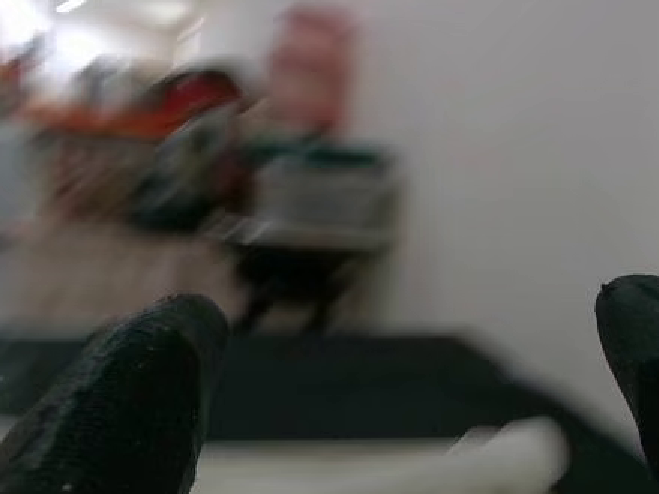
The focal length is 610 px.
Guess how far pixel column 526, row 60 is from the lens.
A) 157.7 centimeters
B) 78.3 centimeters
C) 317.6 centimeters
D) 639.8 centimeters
B) 78.3 centimeters
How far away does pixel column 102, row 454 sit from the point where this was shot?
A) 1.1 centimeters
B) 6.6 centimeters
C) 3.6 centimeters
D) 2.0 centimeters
B) 6.6 centimeters
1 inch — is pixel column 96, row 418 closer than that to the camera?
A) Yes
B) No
B) No
